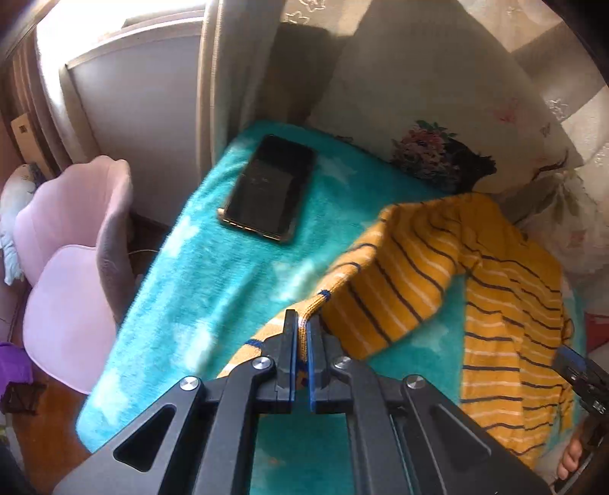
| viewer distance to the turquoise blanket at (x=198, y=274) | 187 mm |
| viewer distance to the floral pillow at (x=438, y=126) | 213 mm |
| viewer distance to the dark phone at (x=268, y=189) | 245 mm |
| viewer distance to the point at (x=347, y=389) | 70 mm |
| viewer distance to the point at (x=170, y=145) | 535 mm |
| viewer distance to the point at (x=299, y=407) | 156 mm |
